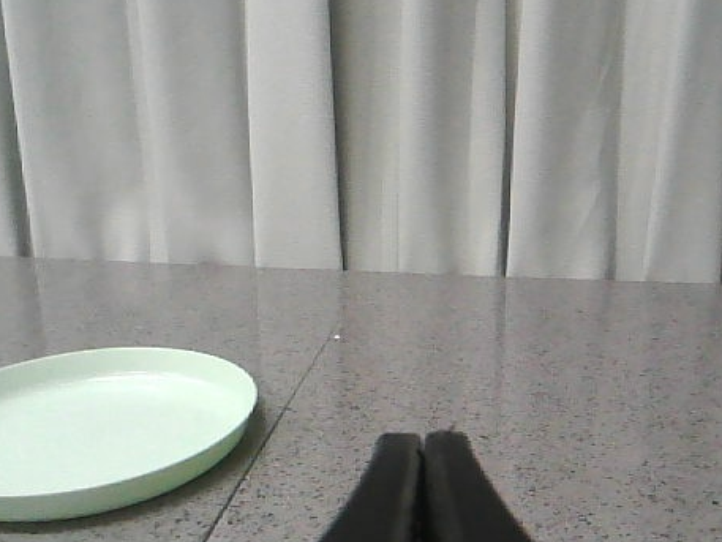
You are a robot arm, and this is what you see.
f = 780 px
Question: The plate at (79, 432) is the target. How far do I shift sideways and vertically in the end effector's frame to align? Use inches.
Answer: left 7.5, down 6.4

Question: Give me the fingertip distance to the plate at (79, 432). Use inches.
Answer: 15.0

